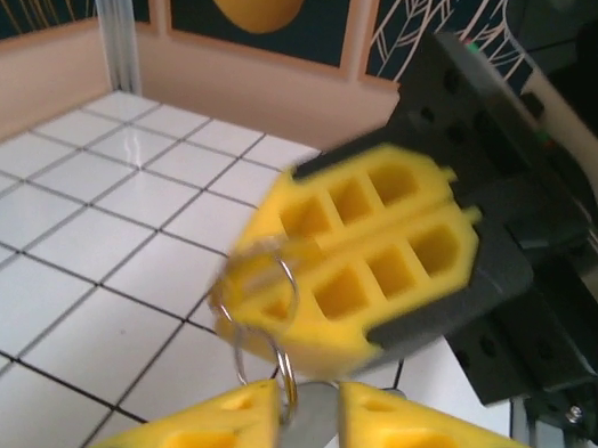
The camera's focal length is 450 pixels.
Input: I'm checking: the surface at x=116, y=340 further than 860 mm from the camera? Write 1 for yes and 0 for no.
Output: 0
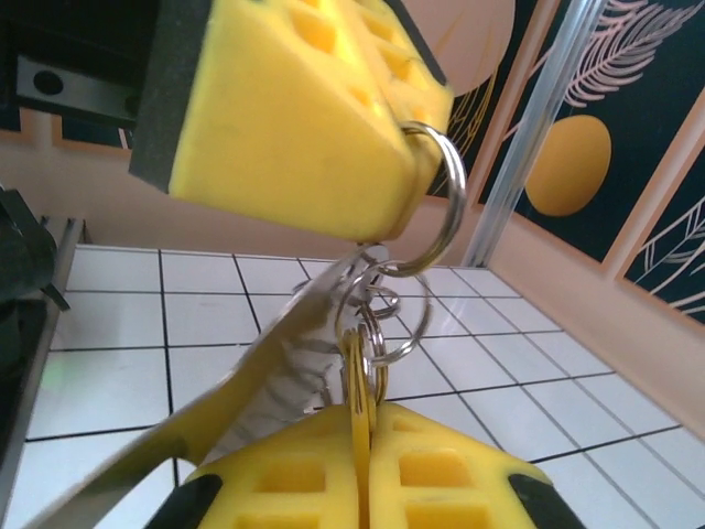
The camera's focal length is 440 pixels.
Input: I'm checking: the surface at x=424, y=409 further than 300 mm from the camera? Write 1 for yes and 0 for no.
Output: 1
